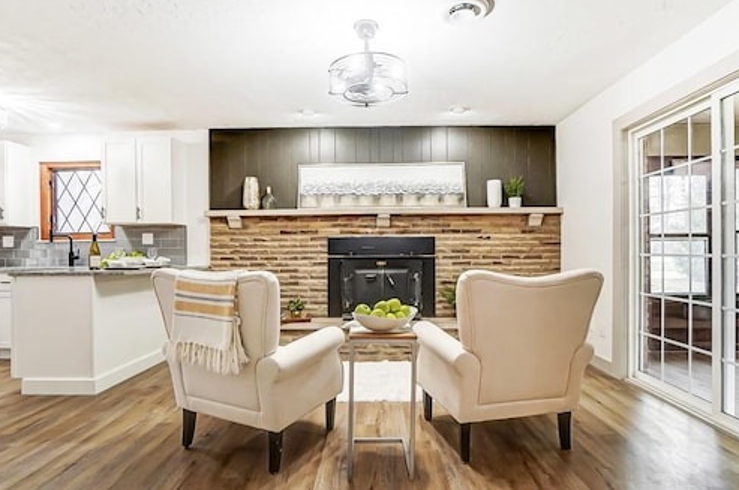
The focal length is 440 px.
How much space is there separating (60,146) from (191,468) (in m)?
4.60

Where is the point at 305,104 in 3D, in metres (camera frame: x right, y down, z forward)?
(-0.61, -1.35, 4.20)

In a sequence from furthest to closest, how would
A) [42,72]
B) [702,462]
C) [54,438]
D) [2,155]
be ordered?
[2,155] > [42,72] > [54,438] > [702,462]

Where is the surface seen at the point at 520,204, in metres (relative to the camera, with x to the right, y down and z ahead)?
(1.72, -0.46, 4.90)

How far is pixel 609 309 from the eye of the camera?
11.9 ft

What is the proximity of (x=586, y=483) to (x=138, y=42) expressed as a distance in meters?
3.57

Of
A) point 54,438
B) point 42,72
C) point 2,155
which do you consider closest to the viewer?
point 54,438

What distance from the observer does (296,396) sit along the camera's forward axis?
2.09 m

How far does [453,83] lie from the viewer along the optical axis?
11.9ft

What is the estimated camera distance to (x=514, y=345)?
2010 millimetres

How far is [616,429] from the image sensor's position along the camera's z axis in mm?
2434

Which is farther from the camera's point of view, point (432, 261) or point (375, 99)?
point (432, 261)

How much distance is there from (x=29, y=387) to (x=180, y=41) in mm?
2690

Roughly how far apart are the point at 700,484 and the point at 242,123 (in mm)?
4783

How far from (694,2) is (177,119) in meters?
4.43

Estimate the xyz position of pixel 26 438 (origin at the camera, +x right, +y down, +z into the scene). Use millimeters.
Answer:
(-1886, 1065, 2407)

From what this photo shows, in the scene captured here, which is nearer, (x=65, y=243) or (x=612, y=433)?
(x=612, y=433)

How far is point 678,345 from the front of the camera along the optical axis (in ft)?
9.73

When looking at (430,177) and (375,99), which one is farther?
(430,177)

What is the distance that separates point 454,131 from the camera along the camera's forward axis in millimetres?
5008

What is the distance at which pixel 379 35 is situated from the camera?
9.08 feet

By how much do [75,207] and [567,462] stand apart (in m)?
5.50

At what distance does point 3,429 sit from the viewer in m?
2.54
